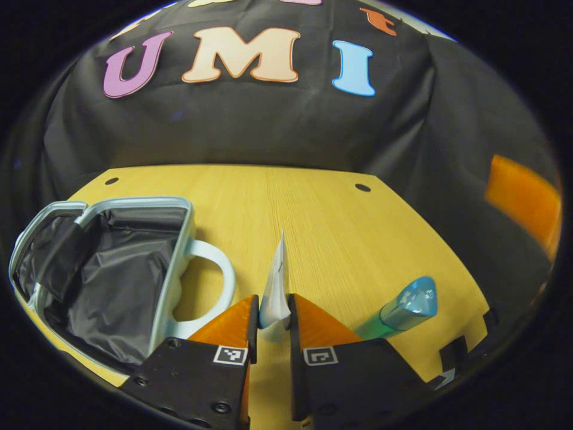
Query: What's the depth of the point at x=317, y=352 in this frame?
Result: Estimated at 6.2 centimeters.
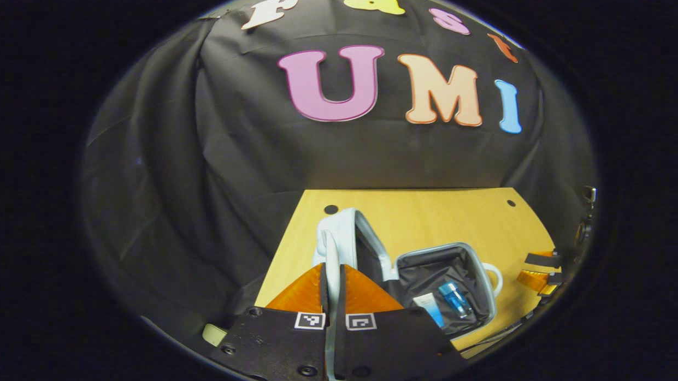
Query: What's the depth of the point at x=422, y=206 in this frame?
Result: Estimated at 60.7 centimeters.
